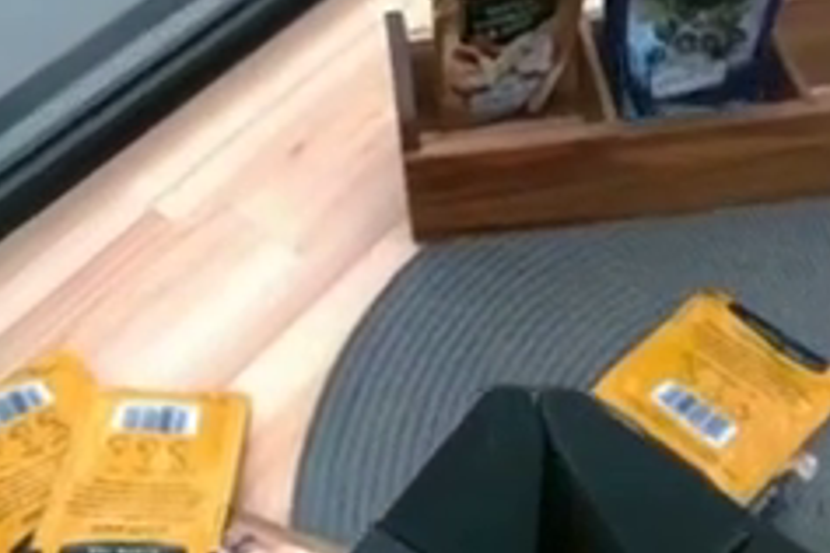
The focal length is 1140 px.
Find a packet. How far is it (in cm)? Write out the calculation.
Pixel: (719, 383)
Edges: (652, 332), (804, 445)
Size in the image = √((804 − 652)² + (445 − 332)²) = 189 px
True size ≈ 6.6 cm
Distance from the camera = focal length × true size ÷ size in the image = 1140 × 6.6 ÷ 189 = 39.8 cm
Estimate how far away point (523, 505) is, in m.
0.08
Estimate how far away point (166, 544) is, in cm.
38.0
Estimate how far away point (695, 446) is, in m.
0.39
